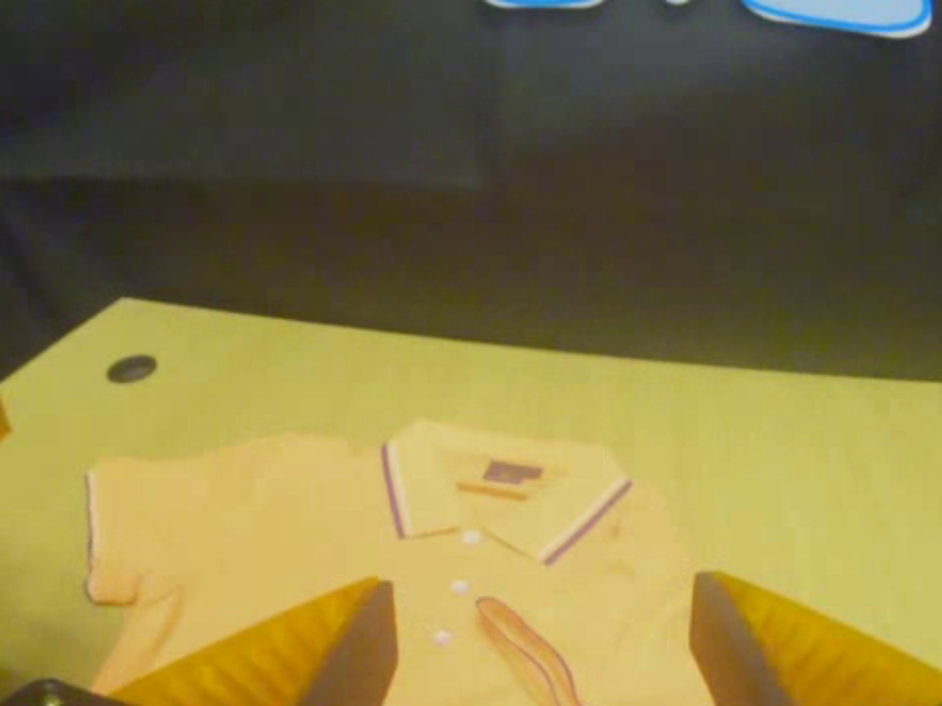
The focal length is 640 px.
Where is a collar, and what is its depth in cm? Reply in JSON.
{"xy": [525, 489], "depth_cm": 42.8}
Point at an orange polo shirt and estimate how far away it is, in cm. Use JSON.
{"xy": [579, 689], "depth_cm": 26.7}
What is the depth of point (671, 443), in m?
0.49
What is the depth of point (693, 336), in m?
0.59
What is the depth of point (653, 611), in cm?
32.9
